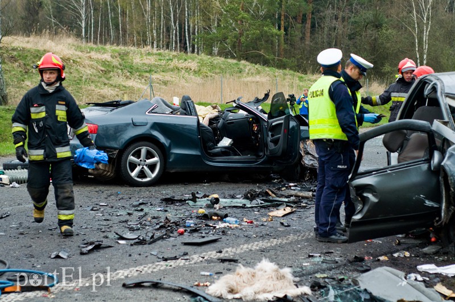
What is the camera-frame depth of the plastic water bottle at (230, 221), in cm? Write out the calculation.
Edge pixels: (223, 219), (239, 222)
True size across the view ≈ 19.5 cm
Apparent size = √((239 − 223)² + (222 − 219)²) = 16 px
Focal length ≈ 530 px
Depth = focal length × true size ÷ apparent size = 530 × 19.5 ÷ 16 = 645.9 cm
